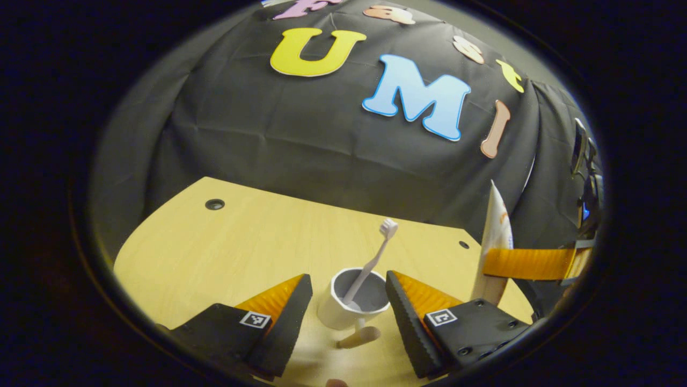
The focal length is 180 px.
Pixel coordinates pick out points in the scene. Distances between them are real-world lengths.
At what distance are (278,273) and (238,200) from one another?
31.0 centimetres

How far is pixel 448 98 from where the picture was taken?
442 mm

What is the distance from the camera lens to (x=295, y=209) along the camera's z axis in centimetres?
51.6

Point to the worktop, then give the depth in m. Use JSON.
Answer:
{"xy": [242, 246], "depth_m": 0.301}

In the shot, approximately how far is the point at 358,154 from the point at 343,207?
9.22 inches

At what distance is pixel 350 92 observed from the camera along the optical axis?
1.463 ft

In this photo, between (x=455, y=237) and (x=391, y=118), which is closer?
(x=391, y=118)

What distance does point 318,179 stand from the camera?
0.594m

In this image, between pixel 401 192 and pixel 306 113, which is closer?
pixel 306 113

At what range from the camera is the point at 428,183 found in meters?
0.614

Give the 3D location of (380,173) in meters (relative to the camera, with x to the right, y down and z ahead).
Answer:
(0.125, -0.104, 0.591)

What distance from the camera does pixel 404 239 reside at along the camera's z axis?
535 millimetres

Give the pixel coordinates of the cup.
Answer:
[354,306]

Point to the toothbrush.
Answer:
(370, 261)

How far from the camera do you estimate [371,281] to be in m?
0.234

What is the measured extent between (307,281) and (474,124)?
78.0 cm

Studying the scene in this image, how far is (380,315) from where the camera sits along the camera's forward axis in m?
0.246

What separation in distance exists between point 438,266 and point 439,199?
346mm

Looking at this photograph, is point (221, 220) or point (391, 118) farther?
point (391, 118)

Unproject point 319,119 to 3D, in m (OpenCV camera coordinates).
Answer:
(-0.084, -0.292, 0.490)
